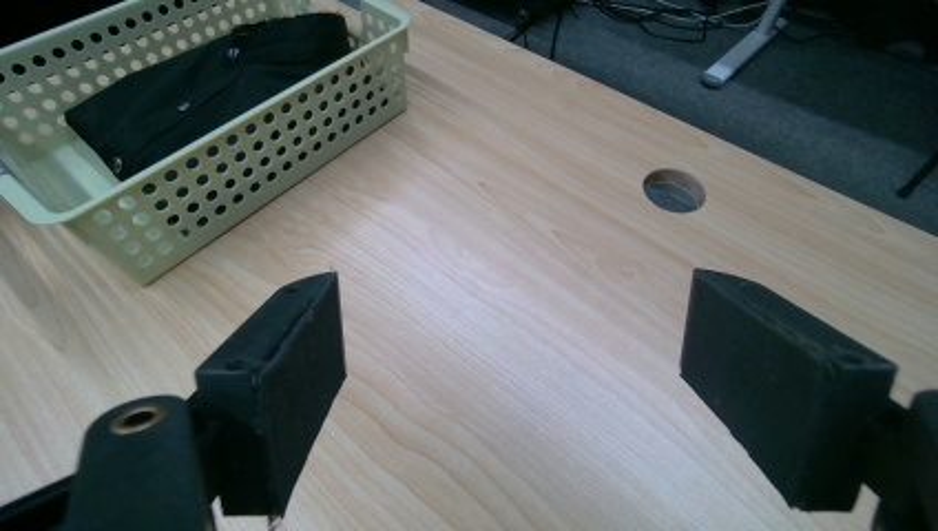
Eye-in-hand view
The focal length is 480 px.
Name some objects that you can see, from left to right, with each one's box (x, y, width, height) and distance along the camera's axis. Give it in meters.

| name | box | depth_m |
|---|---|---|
| light green plastic basket | [0, 0, 409, 285] | 0.307 |
| folded black shirt | [64, 13, 288, 168] | 0.380 |
| grey metal stand leg | [701, 0, 84, 88] | 1.633 |
| black cable | [779, 7, 71, 37] | 1.761 |

